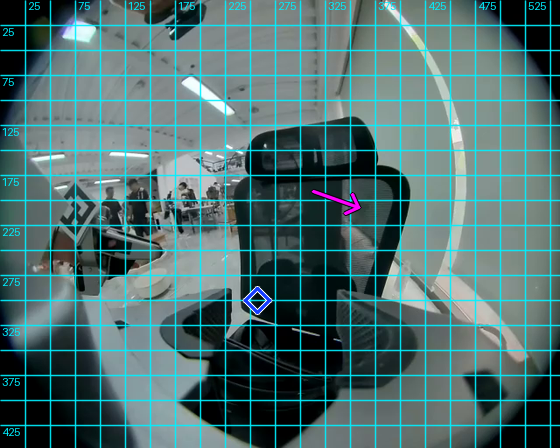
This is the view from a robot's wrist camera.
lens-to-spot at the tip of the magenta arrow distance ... 31.8 centimetres
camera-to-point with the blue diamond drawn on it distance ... 43.1 centimetres
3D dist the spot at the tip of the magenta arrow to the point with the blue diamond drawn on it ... 43.8 centimetres
